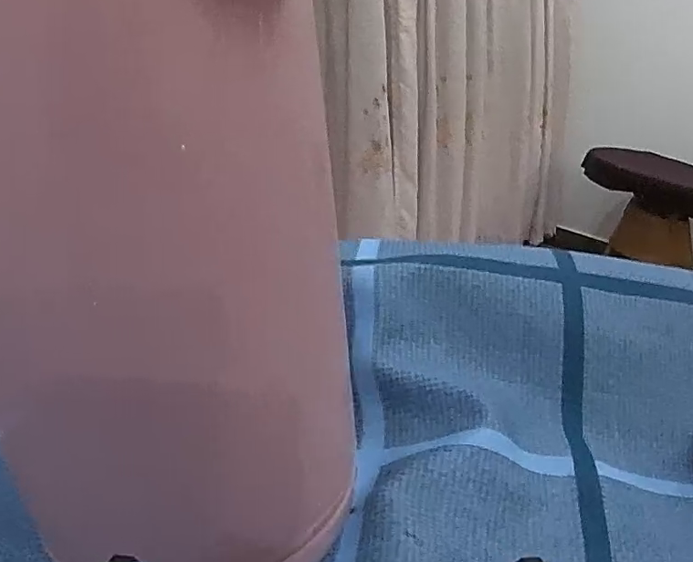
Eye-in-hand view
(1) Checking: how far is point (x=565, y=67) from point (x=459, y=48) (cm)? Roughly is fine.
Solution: 85 centimetres
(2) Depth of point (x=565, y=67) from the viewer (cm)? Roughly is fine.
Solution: 214 centimetres
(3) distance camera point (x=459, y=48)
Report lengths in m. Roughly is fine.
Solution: 1.55 metres
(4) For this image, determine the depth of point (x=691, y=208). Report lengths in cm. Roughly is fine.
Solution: 172 centimetres
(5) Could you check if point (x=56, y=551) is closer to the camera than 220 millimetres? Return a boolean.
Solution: True
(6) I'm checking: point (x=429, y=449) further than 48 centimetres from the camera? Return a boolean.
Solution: False
